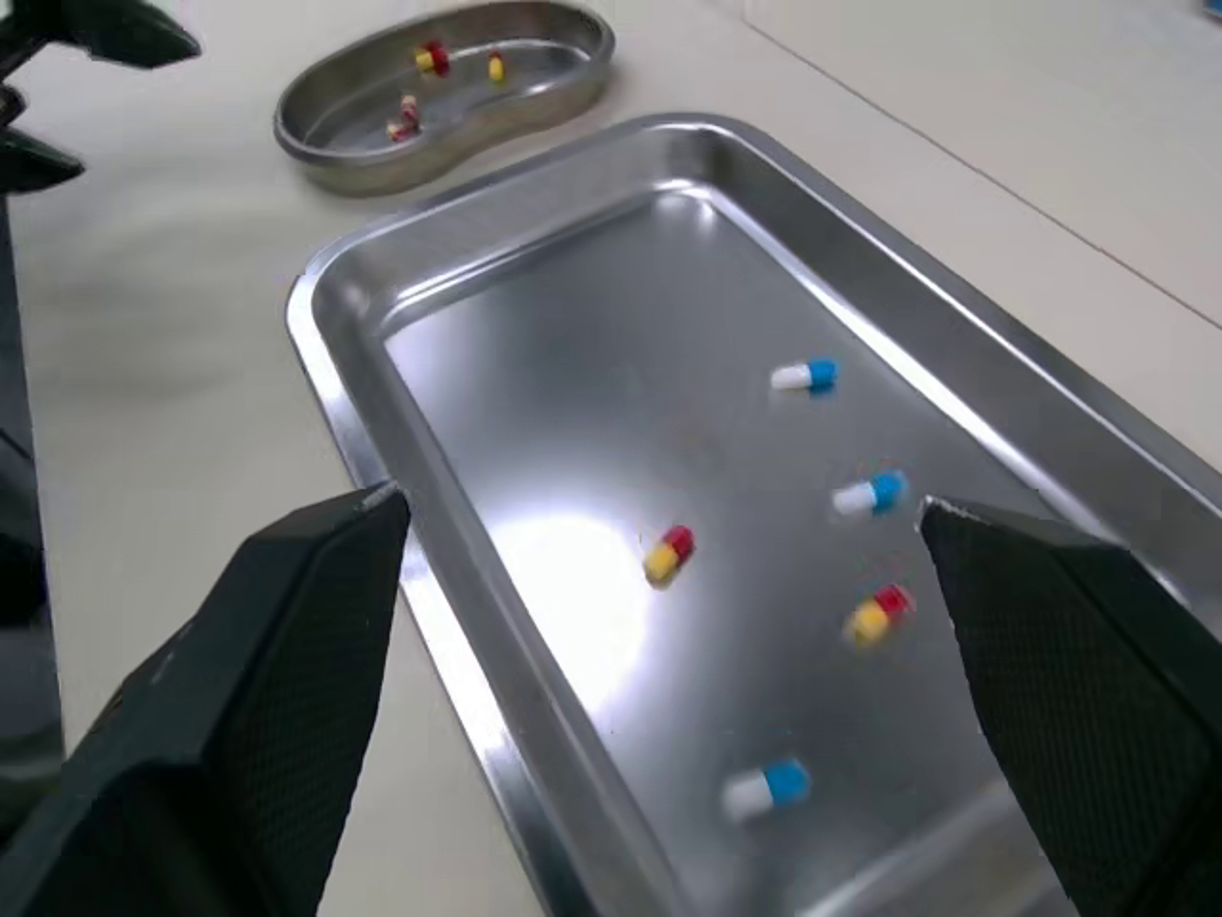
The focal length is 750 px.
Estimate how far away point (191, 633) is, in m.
0.063
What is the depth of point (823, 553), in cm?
22.7
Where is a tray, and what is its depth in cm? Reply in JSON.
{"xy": [545, 348], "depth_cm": 28.8}
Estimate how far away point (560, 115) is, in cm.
36.5
